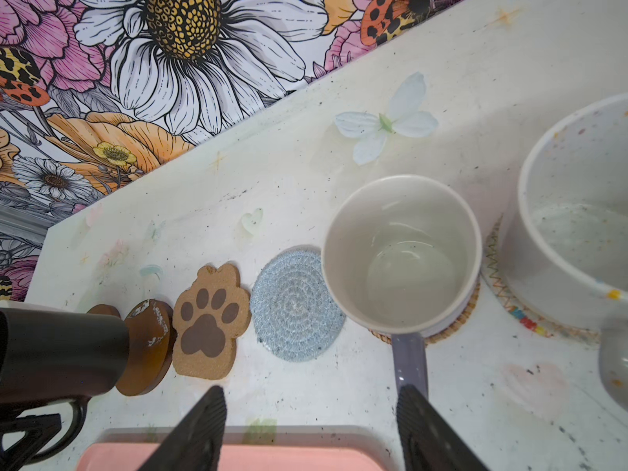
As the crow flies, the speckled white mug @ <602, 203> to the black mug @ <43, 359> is 0.433 metres.
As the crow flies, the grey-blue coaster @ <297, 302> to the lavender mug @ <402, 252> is 0.108 metres.
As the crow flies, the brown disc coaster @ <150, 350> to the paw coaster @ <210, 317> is 0.093 metres.
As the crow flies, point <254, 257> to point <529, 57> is 0.326 metres.
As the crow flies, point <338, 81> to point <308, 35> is 0.066 metres.
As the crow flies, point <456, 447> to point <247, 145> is 0.388 metres.
